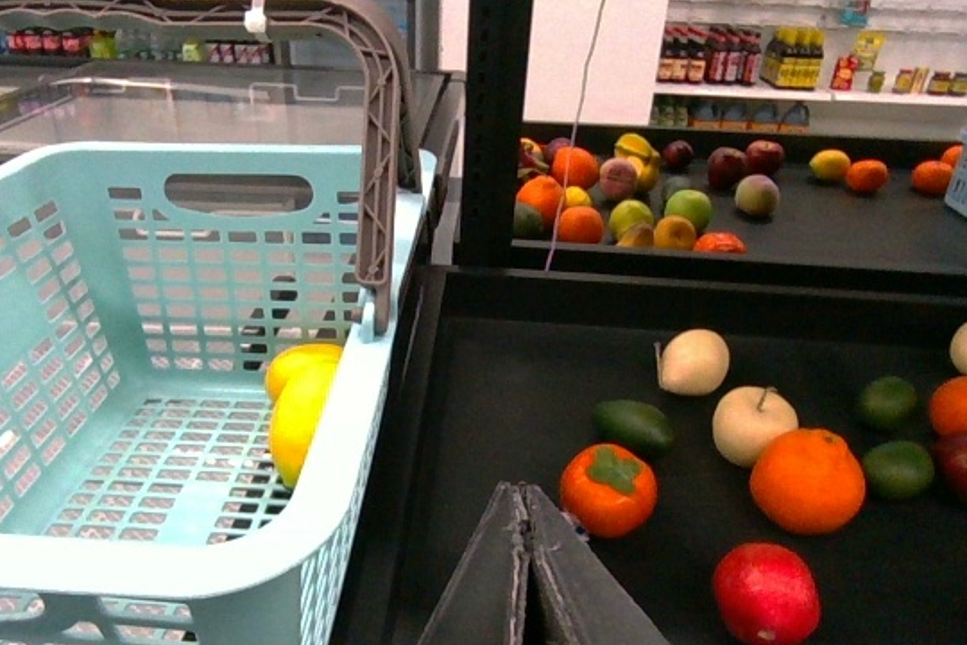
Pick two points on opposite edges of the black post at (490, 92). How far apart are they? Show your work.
Real size ≈ 7.2 cm
Endpoints: (467, 92), (524, 94)
Apparent size = √((524 − 467)² + (94 − 92)²) = 57 px
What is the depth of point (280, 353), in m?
0.521
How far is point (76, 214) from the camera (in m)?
0.492
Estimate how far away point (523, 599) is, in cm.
7.8
